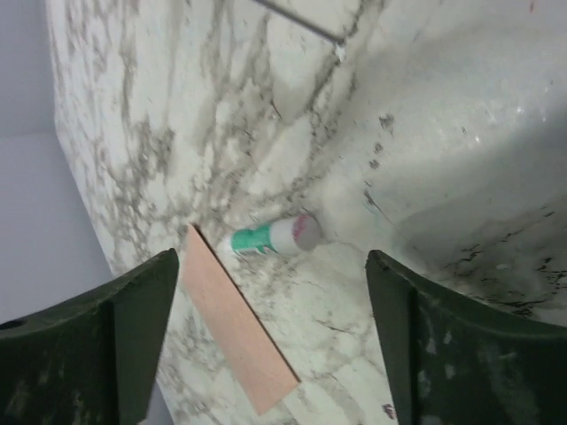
Figure out the depth difference between pixel (207, 410) and the closer pixel (328, 212) Answer: About 29.5 cm
the depth at pixel (418, 214)? Answer: About 14.2 cm
Verify: pixel (73, 201) has smaller depth from the camera than pixel (291, 38). Answer yes or no. Answer: No
Tell me how far into the scene pixel (32, 305) sits, measured from the camera. Answer: About 68.3 cm
How far back from the lens is pixel (87, 284)? Answer: About 73.9 cm
